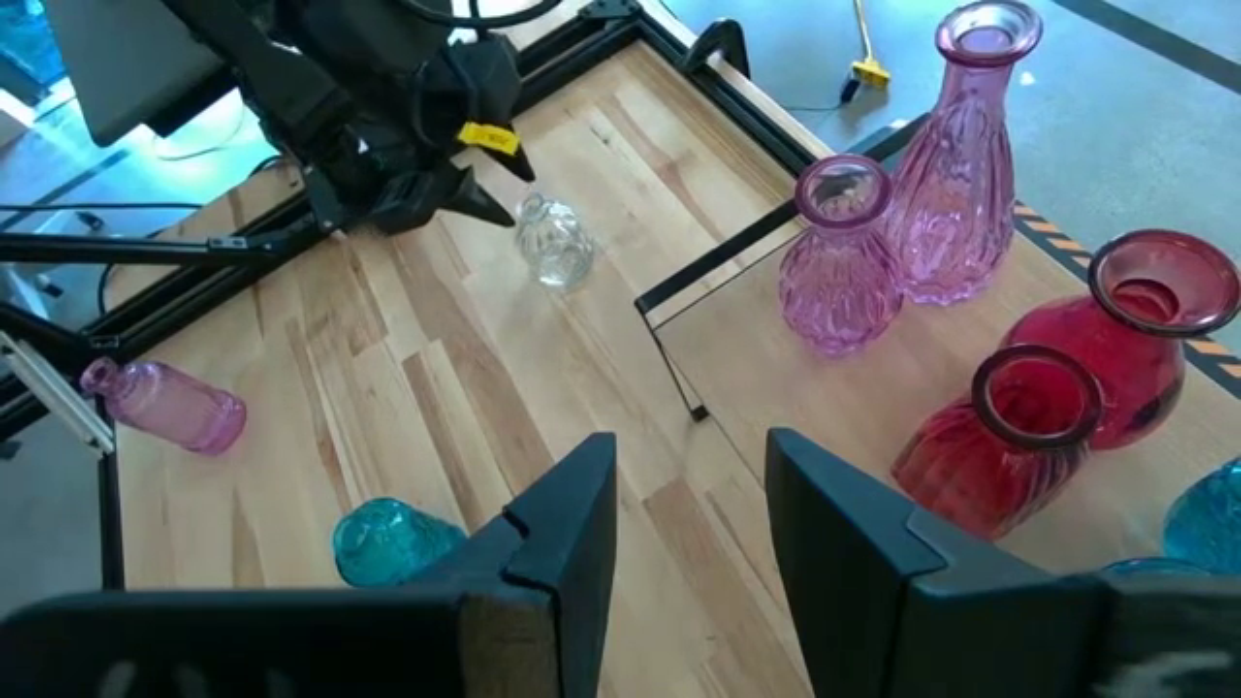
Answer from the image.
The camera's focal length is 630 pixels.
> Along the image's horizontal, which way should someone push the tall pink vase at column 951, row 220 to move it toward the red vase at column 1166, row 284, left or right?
Right.
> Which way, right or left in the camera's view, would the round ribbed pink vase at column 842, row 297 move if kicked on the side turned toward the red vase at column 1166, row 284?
Left.
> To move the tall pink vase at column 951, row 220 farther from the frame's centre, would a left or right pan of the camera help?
Left.
